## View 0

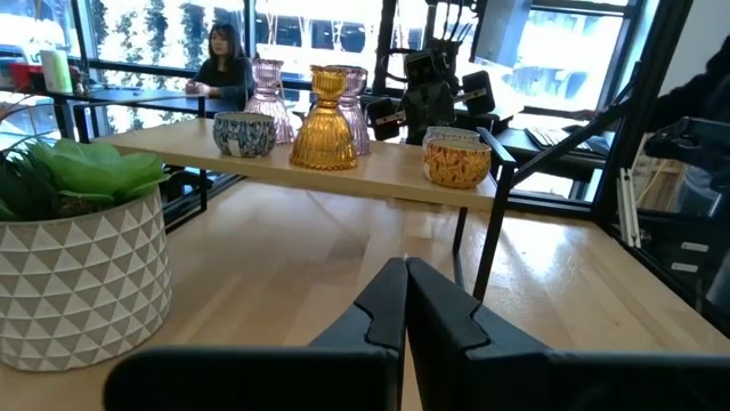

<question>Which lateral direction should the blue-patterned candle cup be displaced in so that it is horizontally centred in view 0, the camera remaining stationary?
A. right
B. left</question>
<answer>A</answer>
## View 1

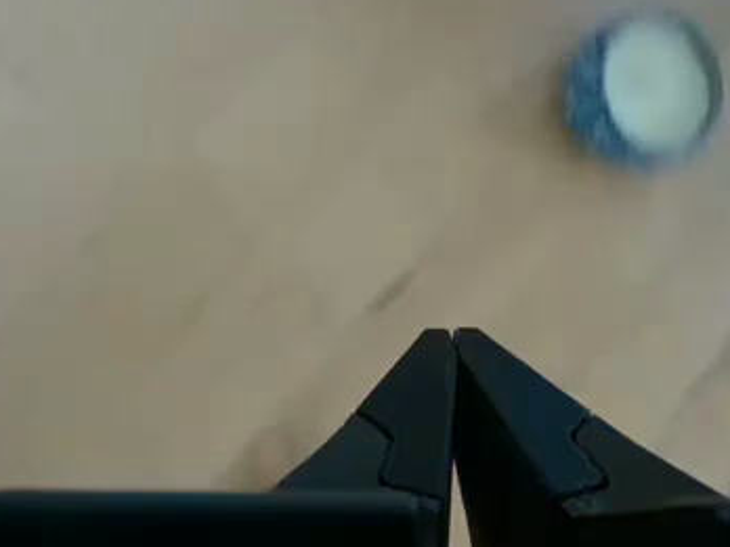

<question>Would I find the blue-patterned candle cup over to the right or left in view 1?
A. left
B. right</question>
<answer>B</answer>
